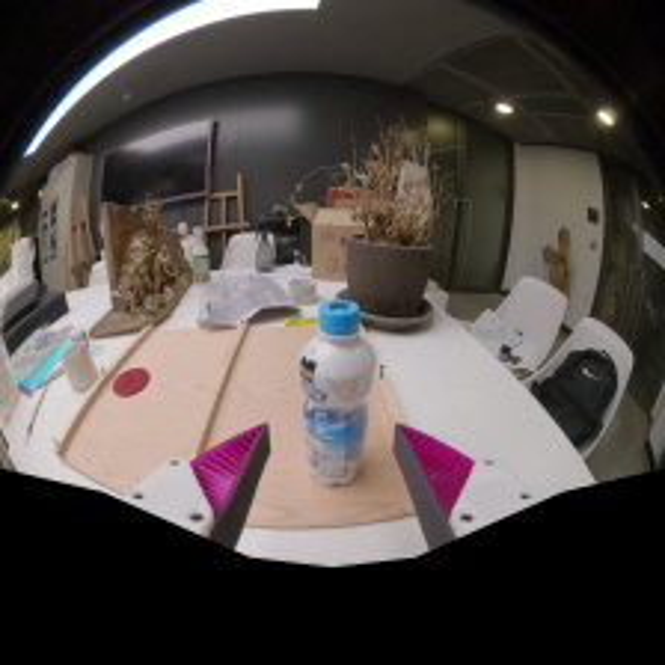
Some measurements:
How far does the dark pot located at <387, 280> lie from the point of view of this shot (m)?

0.580m

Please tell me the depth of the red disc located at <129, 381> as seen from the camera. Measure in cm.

37.7cm

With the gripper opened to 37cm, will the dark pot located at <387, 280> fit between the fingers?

yes

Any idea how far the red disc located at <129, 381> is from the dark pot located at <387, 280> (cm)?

59.9cm

